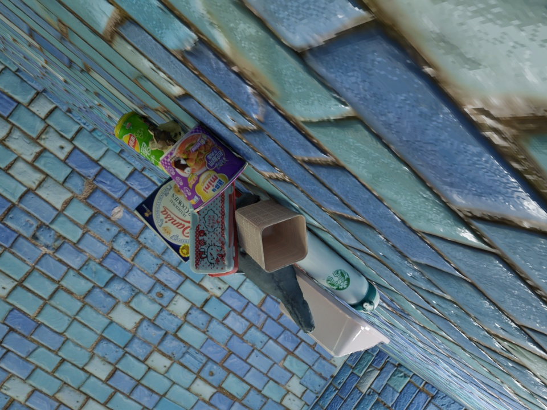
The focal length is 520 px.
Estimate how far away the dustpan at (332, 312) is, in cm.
110.0
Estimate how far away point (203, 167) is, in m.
0.749
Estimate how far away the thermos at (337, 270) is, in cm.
101.3
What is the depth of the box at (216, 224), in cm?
97.3
